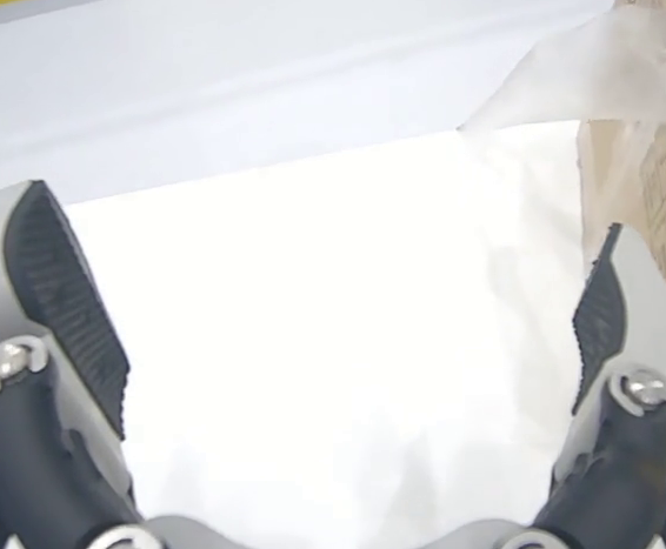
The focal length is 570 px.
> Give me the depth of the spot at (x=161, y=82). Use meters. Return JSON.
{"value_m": 1.460}
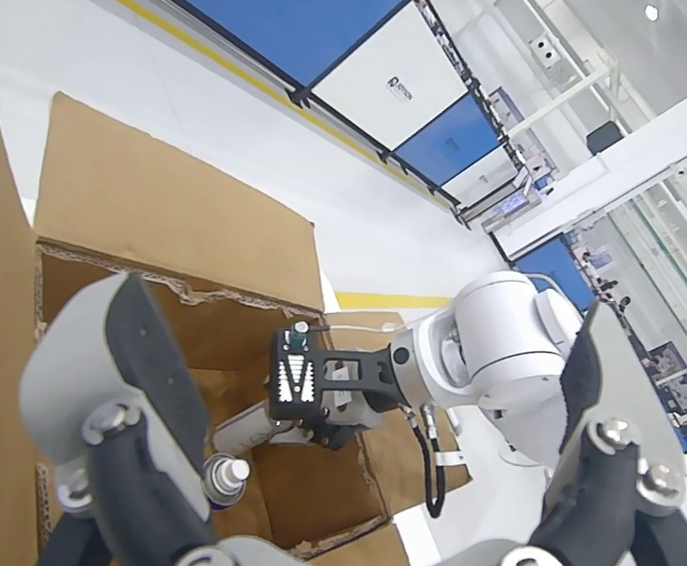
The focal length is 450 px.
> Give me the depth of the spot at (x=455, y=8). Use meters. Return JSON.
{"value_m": 5.828}
